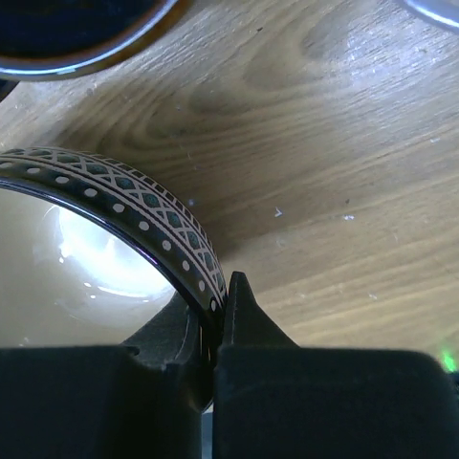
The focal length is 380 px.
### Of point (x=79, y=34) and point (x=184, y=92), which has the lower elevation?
point (x=184, y=92)

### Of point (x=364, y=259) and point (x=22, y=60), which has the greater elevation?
point (x=22, y=60)

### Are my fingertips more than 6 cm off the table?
nope

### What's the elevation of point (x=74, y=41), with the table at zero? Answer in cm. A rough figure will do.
8 cm

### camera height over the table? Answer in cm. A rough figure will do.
13 cm

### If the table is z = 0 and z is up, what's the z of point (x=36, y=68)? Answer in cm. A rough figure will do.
8 cm

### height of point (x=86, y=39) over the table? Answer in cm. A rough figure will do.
8 cm

